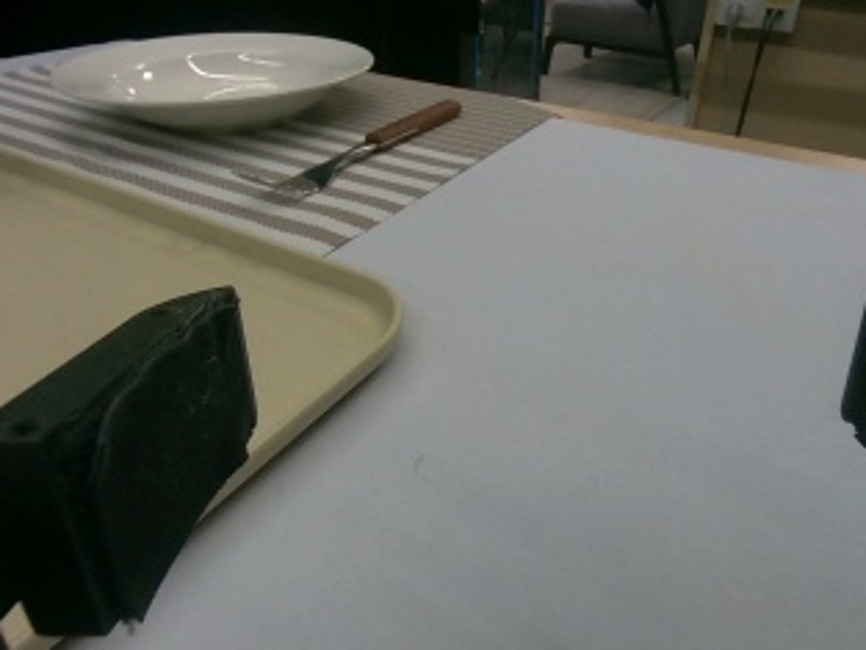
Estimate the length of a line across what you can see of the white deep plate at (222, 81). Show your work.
Actual size: about 18.8 cm
Edge pixels: (53, 81), (341, 81)
Apparent size = 341 - 53 = 288 px
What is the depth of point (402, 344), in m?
0.23
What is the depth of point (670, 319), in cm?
24.6
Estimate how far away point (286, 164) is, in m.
0.37
